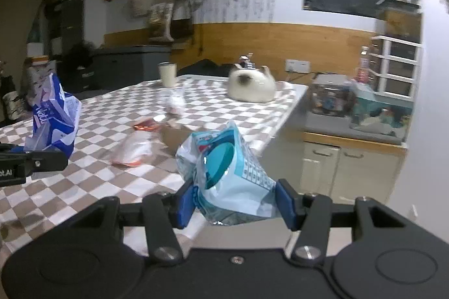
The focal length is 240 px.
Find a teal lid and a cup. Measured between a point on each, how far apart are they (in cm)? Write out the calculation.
Teal lid: pixel (220, 157), depth ≈ 12.1 cm
Cup: pixel (168, 69), depth ≈ 97.8 cm
Gap across the image ≈ 38.2 cm
Depth gap = 97.8 − 12.1 = 85.7 cm
Straight-line distance = √(gap across the image² + depth gap²) = √(38.2² + 85.7²) = 93.8 cm
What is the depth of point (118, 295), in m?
0.037
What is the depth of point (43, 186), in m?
0.290
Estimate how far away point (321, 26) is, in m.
1.552
